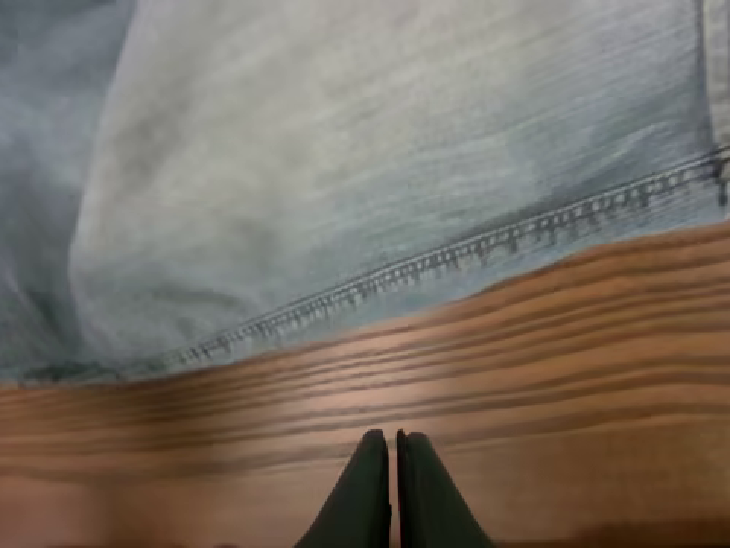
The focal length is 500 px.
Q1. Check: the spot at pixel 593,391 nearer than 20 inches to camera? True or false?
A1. true

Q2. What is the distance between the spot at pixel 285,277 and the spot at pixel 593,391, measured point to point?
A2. approx. 6.1 inches

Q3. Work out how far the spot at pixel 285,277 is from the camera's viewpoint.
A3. approx. 9.6 inches

